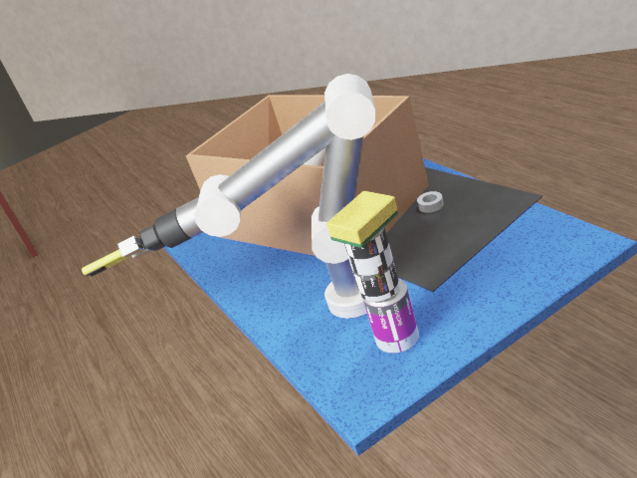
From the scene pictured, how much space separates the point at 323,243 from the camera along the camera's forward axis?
45.20 inches

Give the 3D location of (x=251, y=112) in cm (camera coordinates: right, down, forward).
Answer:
(-16.0, -30.2, 161.6)

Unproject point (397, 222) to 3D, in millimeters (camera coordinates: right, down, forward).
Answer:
(169, -35, 1446)

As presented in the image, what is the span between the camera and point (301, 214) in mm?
1373

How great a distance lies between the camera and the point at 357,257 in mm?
1025

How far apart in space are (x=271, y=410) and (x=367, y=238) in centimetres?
157.6

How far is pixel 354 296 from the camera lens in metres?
1.224

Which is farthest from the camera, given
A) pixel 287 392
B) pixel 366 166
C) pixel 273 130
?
pixel 287 392

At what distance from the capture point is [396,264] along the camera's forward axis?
132.4cm

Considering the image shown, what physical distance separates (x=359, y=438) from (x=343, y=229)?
1.012 feet

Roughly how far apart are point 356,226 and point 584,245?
48.8 cm

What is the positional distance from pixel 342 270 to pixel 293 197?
9.15 inches

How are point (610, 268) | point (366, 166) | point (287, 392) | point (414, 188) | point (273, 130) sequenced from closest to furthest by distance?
point (610, 268)
point (366, 166)
point (414, 188)
point (273, 130)
point (287, 392)

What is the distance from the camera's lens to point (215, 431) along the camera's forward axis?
2.415 metres

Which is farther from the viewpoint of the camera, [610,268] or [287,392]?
[287,392]

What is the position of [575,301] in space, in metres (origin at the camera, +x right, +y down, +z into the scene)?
(0.932, 0.225, 2.462)

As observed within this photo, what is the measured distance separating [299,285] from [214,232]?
10.59 inches

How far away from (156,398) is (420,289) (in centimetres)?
170.6

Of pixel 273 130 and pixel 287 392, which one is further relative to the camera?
pixel 287 392

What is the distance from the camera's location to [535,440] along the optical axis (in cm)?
202.7

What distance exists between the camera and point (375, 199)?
102.7 centimetres

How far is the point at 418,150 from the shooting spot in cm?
148.2
